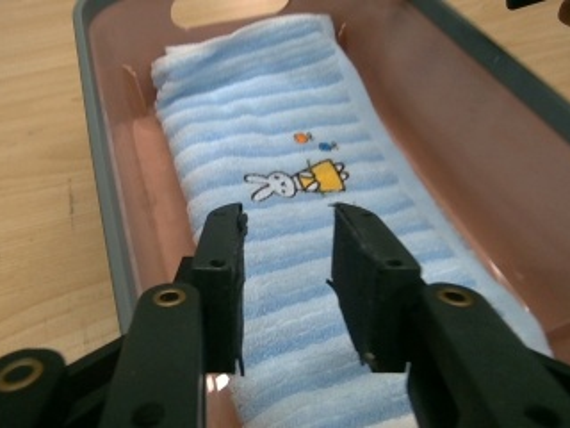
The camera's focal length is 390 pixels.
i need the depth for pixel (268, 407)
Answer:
Approximately 156 mm.
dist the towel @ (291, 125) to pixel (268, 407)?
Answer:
Approximately 165 mm.
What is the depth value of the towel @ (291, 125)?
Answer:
Approximately 250 mm.
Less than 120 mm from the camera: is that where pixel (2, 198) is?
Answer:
No.
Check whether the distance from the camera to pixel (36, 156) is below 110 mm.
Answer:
No.
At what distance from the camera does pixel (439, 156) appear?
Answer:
Approximately 245 mm.
